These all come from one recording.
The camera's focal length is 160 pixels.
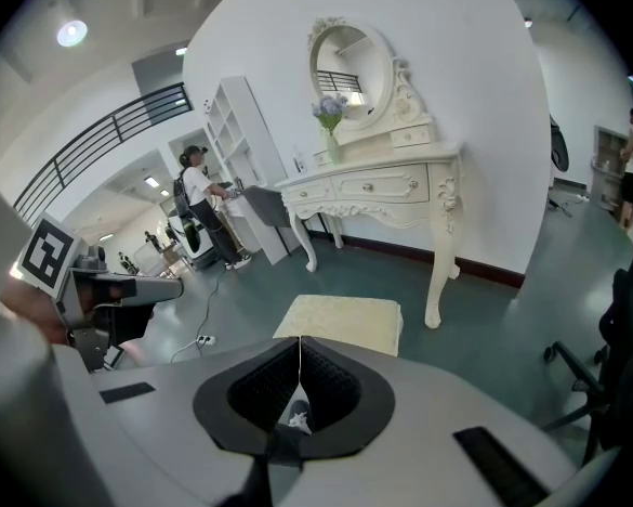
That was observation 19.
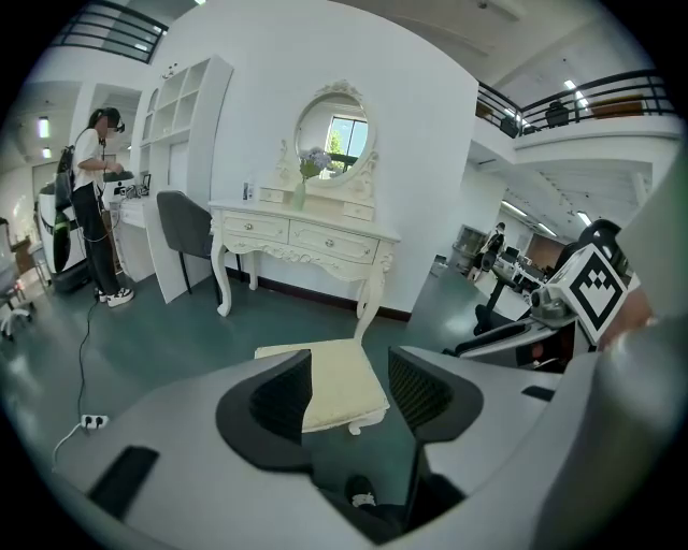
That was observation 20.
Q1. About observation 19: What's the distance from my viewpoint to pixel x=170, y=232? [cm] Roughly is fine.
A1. The distance between the lens and pixel x=170, y=232 is 223 cm.

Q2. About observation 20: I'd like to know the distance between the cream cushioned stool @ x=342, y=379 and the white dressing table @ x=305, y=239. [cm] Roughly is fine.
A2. The estimated distance from the white dressing table @ x=305, y=239 to the cream cushioned stool @ x=342, y=379 is 57 cm.

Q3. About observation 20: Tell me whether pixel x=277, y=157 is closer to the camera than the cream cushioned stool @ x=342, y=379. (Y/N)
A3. N

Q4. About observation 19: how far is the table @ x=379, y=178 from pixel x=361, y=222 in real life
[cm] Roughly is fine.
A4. In the real scene, pixel x=361, y=222 and the table @ x=379, y=178 are separated by 79 cm, point to point.

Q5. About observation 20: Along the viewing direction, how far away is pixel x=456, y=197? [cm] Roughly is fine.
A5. The z-distance from the camera to pixel x=456, y=197 is 92 cm.

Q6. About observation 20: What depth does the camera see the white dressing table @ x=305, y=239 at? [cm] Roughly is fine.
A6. The camera depth at the white dressing table @ x=305, y=239 is 71 cm.

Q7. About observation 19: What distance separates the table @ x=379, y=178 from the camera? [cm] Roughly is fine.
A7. The estimated depth of the table @ x=379, y=178 from the camera is 51 cm.

